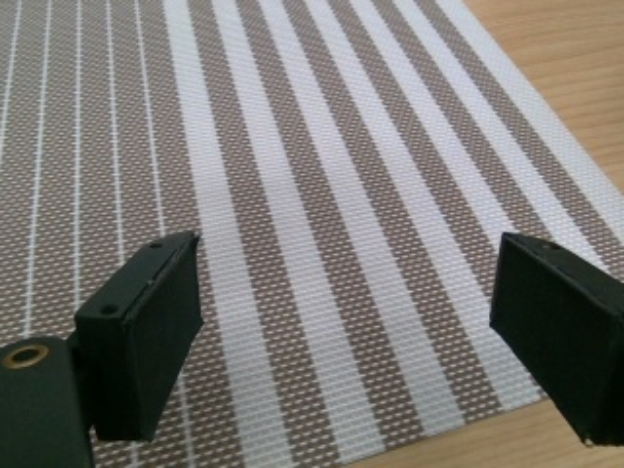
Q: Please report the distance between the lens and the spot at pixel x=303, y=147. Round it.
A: 16 cm.
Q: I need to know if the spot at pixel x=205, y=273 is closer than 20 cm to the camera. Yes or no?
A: yes
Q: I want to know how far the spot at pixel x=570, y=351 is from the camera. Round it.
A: The camera is 7 cm from the spot at pixel x=570, y=351.
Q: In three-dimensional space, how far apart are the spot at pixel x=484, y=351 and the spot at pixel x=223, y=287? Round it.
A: 8 cm
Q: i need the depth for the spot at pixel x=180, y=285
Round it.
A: Depth: 8 cm.
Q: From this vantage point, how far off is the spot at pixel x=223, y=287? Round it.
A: 12 cm.
